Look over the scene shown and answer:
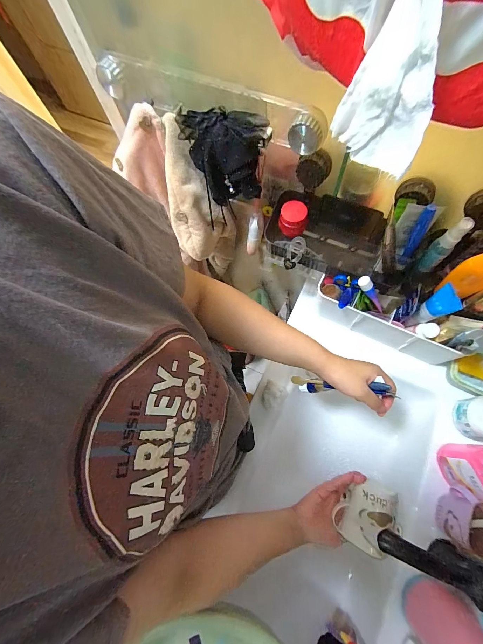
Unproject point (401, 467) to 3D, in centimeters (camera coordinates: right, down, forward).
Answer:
(35.4, 32.3, 54.3)

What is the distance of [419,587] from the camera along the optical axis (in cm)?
38.4

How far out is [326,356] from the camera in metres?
0.393

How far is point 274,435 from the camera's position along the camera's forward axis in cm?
66.8

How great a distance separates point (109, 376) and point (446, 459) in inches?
22.23

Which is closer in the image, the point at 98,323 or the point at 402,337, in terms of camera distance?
the point at 98,323

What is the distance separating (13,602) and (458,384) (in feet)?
2.146

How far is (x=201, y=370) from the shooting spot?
0.954ft

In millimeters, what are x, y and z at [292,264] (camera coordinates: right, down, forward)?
(100, -102, 516)

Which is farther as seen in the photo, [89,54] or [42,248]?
[89,54]

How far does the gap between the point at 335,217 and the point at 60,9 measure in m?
0.544

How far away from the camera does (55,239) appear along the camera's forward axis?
18.1cm

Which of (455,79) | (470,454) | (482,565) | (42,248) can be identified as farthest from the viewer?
(470,454)

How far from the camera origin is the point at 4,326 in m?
0.163

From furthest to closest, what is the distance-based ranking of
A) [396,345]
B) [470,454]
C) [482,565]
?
[396,345]
[470,454]
[482,565]

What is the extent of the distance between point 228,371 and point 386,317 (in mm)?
322

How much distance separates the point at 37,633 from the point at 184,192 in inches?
22.23

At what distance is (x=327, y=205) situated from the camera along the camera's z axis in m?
0.528

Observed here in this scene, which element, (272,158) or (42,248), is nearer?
(42,248)

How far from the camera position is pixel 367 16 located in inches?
9.33

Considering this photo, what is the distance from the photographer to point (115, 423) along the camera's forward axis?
211 mm

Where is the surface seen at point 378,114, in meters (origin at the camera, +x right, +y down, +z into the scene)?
(0.118, -0.174, 0.242)

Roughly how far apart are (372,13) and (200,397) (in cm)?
36.6
